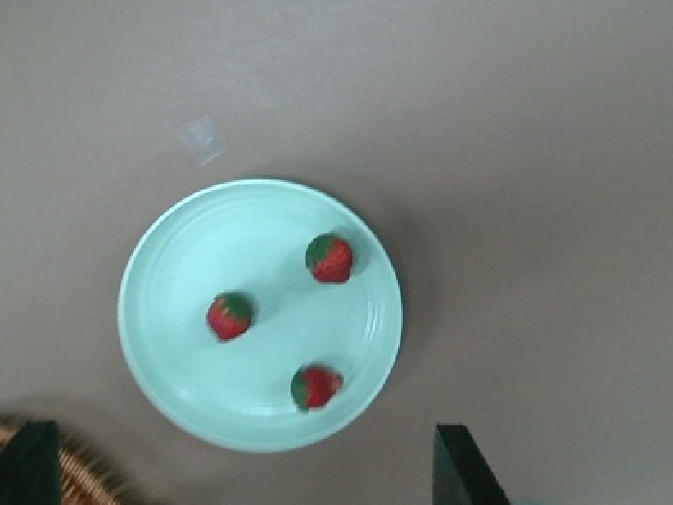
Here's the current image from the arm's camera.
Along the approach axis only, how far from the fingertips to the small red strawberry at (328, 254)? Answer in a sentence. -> The small red strawberry at (328, 254) is 10.2 inches ahead.
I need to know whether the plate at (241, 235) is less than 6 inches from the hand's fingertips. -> no
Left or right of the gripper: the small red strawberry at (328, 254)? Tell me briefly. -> Right.
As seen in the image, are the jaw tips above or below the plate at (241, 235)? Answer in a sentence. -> The jaw tips appear below the plate at (241, 235) in the image.
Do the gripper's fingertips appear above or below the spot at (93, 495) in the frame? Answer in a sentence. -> In the frame, the gripper's fingertips are above the spot at (93, 495).
